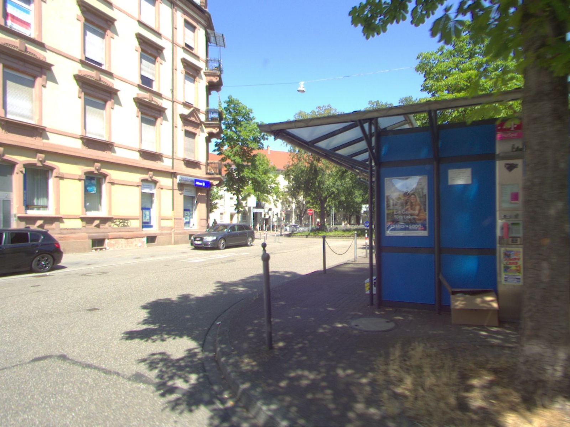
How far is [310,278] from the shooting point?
28.7ft

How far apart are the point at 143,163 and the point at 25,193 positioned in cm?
639

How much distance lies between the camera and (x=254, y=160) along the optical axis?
96.6ft

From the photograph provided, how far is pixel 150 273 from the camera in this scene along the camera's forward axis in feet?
33.8

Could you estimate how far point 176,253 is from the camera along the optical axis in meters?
17.5

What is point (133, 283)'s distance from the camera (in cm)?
859

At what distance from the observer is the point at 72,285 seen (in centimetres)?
834

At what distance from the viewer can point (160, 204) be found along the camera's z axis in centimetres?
2188

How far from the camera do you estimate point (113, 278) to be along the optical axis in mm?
9448

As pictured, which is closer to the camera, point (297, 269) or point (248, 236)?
point (297, 269)

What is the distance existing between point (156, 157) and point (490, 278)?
2051cm

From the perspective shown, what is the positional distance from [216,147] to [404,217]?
26.9 m

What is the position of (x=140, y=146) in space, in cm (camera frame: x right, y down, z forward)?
(-834, -370, 2063)

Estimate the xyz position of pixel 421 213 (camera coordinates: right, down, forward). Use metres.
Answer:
(2.04, 0.00, 5.16)

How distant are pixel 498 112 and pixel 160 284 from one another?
770 centimetres

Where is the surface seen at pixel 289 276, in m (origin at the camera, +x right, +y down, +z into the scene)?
(0.14, 1.71, 9.81)

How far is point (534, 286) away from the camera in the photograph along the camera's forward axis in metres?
4.08

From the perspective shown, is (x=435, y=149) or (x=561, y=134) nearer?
(x=561, y=134)

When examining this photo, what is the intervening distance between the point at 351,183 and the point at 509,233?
30518 millimetres

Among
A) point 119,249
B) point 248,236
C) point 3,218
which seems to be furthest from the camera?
point 248,236

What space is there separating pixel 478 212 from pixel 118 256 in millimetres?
15127

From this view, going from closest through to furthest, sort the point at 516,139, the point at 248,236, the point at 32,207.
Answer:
the point at 516,139 → the point at 32,207 → the point at 248,236

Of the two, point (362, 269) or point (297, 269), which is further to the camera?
point (297, 269)
